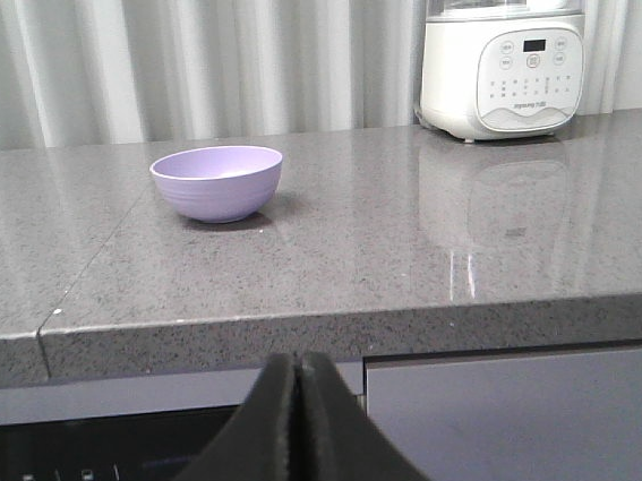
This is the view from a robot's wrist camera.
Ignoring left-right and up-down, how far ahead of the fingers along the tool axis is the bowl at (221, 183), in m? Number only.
0.397

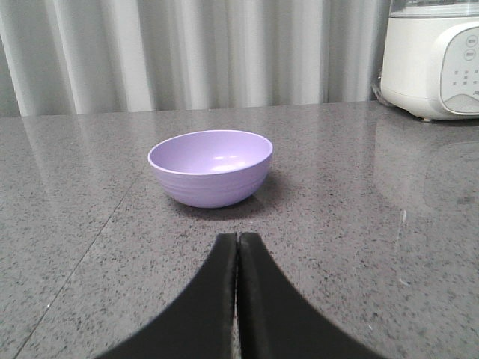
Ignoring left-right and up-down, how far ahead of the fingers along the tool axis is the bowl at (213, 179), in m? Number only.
0.209

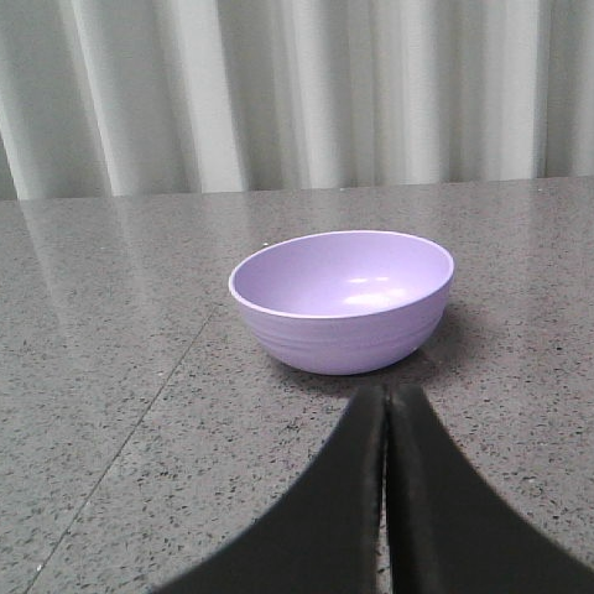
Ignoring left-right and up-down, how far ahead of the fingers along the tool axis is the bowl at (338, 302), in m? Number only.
0.280

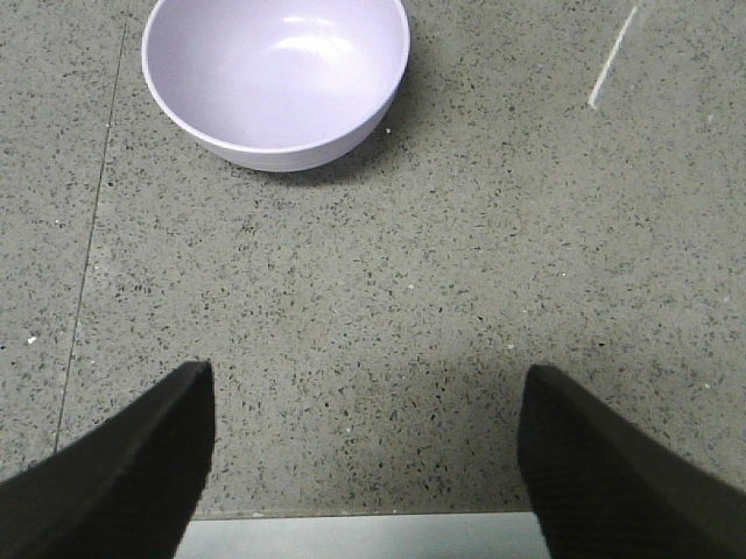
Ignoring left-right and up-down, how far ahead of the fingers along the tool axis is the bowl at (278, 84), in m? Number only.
0.254

